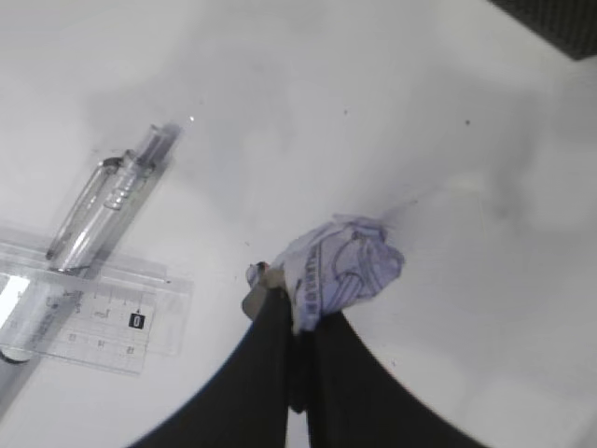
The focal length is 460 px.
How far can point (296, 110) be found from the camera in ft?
0.518

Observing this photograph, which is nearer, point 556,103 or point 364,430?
point 364,430

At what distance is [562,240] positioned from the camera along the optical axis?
165mm

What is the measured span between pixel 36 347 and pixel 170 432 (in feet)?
0.421

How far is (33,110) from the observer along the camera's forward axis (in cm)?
15.8

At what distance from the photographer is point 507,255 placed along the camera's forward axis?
0.166 metres

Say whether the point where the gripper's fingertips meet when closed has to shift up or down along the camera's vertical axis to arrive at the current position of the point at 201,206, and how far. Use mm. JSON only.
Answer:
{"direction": "up", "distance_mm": 25}

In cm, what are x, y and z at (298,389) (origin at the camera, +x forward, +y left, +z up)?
(10.3, 0.1, -4.1)

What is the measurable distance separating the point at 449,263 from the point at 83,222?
12.9 cm

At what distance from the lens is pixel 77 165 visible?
161 mm

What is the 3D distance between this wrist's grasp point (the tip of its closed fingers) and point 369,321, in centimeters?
5.8

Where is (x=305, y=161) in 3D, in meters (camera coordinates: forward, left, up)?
(0.161, -0.002, 0.016)

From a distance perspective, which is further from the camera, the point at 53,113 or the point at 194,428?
the point at 53,113

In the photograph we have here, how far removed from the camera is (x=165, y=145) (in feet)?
0.523

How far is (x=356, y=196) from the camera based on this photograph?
6.40 inches

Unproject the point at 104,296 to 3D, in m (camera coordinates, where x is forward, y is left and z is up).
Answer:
(0.159, 0.068, -0.031)

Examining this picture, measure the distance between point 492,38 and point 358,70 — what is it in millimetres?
45

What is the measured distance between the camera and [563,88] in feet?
0.514

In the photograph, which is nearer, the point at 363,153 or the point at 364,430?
the point at 364,430

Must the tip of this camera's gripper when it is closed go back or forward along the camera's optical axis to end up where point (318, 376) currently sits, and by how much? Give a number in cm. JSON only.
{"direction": "back", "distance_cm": 3.8}

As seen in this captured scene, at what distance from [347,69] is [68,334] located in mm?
133

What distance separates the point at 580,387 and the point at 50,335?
0.195m

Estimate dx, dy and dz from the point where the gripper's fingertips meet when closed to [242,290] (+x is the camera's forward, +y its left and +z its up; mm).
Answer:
(46, 20, -6)

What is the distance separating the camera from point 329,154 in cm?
16.0

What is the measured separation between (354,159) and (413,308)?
59 millimetres
